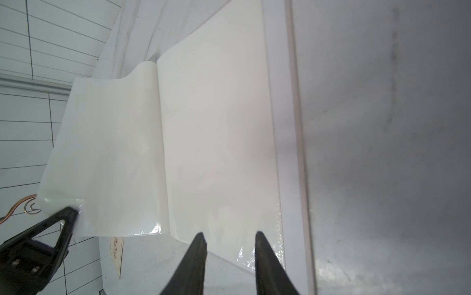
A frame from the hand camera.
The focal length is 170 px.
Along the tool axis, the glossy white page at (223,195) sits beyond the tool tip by 70 millimetres.
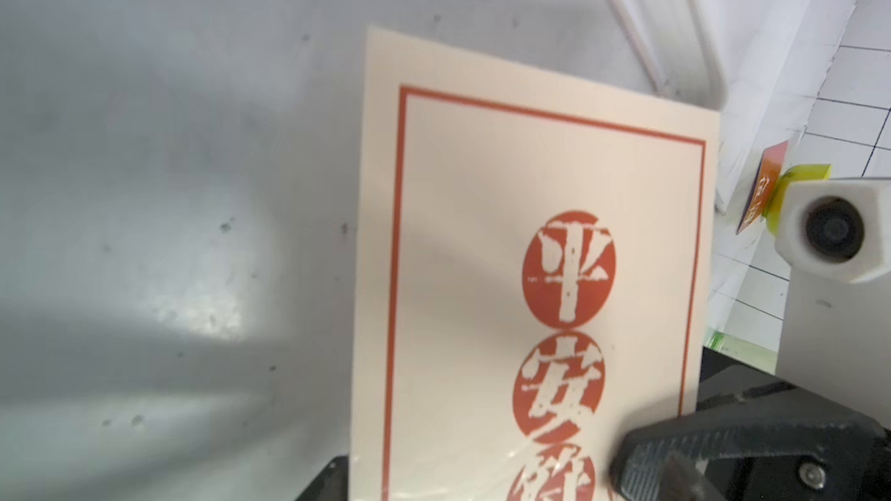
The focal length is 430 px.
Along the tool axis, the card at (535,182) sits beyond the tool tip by 27 millimetres.
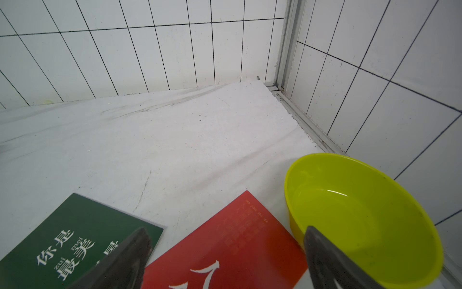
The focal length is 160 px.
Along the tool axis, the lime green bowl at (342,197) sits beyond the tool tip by 82 millimetres.
